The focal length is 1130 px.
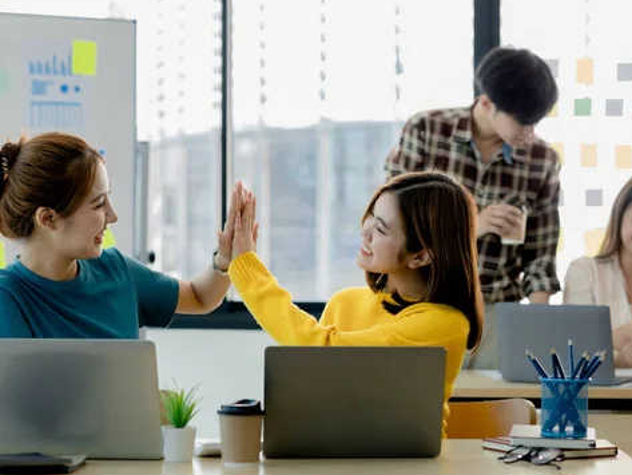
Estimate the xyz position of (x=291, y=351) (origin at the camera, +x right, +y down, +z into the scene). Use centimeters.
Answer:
(-4, 17, 166)

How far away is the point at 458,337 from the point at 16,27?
2.45 metres

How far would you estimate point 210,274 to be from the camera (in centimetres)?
246

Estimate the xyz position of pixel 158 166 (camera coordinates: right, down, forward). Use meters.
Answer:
(-0.66, -0.30, 4.76)

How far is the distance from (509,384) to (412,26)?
209cm

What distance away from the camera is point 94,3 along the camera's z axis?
473cm

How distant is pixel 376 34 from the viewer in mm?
4639

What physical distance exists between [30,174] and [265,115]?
8.32 feet

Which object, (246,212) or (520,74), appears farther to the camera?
(520,74)

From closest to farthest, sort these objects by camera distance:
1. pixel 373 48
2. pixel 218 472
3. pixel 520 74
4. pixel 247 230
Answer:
pixel 218 472 < pixel 247 230 < pixel 520 74 < pixel 373 48

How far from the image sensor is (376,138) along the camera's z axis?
184 inches

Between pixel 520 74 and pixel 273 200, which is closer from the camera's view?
pixel 520 74

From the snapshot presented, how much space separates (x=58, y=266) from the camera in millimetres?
2240

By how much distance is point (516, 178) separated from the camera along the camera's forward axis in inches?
146

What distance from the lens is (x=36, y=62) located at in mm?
3943

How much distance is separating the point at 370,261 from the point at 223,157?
8.43 feet

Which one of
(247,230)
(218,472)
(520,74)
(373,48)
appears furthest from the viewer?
(373,48)

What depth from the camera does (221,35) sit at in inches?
184

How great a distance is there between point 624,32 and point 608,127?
1.27ft

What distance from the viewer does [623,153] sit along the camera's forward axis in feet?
14.5

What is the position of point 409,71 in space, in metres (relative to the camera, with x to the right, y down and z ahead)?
(0.38, -0.68, 4.62)

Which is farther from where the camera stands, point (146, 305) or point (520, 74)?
point (520, 74)

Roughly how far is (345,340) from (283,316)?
12 cm
